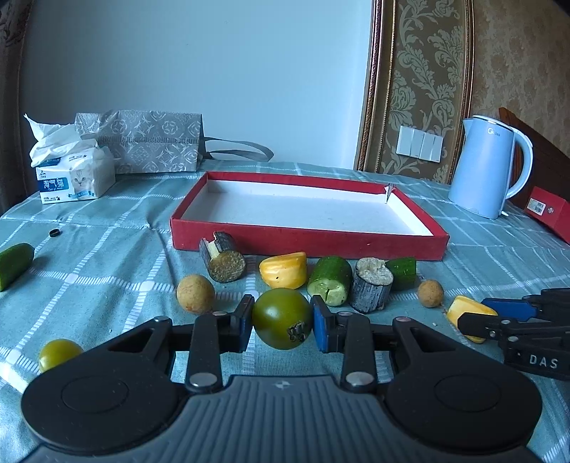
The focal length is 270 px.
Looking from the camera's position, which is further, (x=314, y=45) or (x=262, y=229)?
(x=314, y=45)

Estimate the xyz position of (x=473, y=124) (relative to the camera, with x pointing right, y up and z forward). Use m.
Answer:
(0.454, 0.267, 0.471)

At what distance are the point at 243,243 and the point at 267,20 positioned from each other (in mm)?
727

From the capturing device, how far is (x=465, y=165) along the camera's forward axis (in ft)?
1.67

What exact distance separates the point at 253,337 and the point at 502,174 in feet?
2.12

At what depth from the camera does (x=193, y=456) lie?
0.114 ft

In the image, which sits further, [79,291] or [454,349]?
[79,291]

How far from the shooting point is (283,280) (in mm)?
217

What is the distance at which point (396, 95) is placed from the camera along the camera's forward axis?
2.143ft

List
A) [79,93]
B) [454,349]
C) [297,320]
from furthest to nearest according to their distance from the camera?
[79,93]
[297,320]
[454,349]

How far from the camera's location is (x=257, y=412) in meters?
0.05

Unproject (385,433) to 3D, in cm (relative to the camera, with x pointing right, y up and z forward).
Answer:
(2.1, -4.0, 4.0)

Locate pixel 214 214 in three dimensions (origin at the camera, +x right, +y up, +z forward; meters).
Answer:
(-0.089, 0.030, 0.342)

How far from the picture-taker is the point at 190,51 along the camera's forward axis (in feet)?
2.02

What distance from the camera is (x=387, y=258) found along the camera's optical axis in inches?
10.97

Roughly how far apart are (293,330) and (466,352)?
8.1 cm

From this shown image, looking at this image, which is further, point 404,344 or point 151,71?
point 151,71

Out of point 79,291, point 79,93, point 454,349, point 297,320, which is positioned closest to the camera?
point 454,349

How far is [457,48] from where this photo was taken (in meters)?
0.57

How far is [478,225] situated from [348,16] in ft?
2.31

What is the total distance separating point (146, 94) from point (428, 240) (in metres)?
0.83

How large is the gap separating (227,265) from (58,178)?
0.36 m

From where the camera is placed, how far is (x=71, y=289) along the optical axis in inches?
7.20
